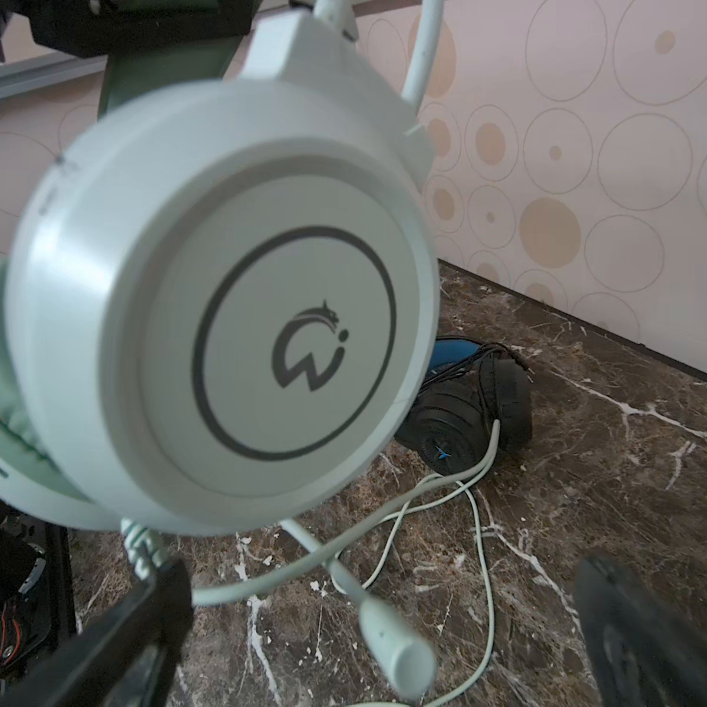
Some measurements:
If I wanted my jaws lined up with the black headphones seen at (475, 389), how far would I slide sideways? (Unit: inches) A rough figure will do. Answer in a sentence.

Measured left/right from the fingertips, the black headphones seen at (475, 389) sits 4 inches to the right.

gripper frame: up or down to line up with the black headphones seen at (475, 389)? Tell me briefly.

Go down.

